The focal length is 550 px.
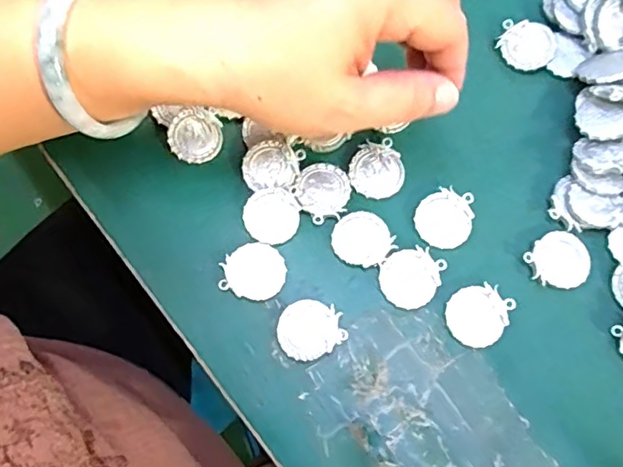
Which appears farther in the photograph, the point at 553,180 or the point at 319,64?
the point at 553,180

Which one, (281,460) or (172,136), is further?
(172,136)

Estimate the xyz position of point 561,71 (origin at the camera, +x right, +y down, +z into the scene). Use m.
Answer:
(0.135, -0.087, 0.298)

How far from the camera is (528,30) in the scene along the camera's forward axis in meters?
0.301

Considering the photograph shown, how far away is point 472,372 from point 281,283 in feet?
0.322

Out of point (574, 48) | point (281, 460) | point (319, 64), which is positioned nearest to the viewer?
point (319, 64)

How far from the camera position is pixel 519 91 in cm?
29.8

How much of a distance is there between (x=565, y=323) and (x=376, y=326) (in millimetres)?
89

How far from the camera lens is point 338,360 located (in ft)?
0.842

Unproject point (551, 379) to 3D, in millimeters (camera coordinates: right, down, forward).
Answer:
(110, 68, 255)

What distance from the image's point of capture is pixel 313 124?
0.217 metres

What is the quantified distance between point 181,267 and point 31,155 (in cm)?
95.8

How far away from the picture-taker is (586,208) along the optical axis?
10.55 inches

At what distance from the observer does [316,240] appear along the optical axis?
271 mm

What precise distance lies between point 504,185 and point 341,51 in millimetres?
127

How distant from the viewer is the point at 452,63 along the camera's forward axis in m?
0.230

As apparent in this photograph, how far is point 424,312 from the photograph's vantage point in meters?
0.263

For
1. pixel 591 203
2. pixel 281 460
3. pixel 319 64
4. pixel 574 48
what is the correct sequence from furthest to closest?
1. pixel 574 48
2. pixel 591 203
3. pixel 281 460
4. pixel 319 64

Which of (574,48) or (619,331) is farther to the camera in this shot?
(574,48)

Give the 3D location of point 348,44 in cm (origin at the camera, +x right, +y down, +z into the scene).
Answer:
(1.3, -6.9, 20.0)

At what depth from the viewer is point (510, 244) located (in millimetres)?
272

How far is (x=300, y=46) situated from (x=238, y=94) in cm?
3.0

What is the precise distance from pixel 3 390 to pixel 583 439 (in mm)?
239
